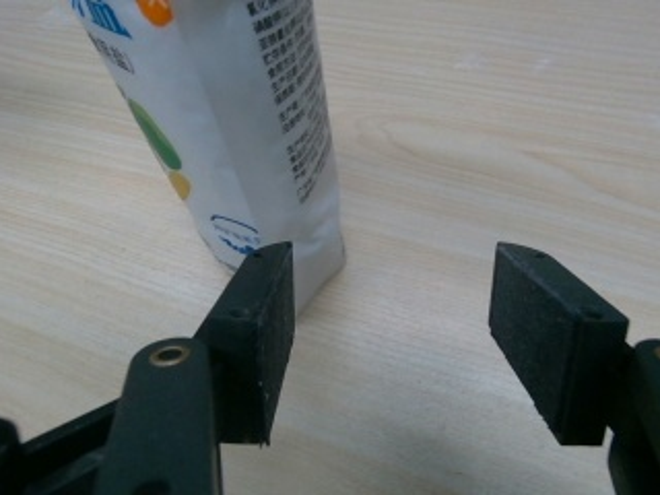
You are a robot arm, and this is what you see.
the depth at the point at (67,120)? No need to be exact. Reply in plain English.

Along the camera's viewing axis, the point at (67,120) is 247 mm out.

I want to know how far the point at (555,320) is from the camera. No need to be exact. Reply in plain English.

The distance from the camera to the point at (555,320) comes out to 73 mm.

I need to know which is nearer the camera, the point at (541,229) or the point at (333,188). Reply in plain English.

Comparing the point at (541,229) and the point at (333,188), the smaller distance from the camera belongs to the point at (333,188).

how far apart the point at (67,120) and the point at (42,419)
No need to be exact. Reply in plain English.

The real-world distance between the point at (67,120) and the point at (42,419) is approximately 168 mm.

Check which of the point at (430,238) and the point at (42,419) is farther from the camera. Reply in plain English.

Seen from the camera, of the point at (430,238) and the point at (42,419) the further one is the point at (430,238).

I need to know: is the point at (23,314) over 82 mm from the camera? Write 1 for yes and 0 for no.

1

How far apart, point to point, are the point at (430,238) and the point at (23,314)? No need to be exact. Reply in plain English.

The straight-line distance between the point at (430,238) and the point at (23,314) is 154 mm.

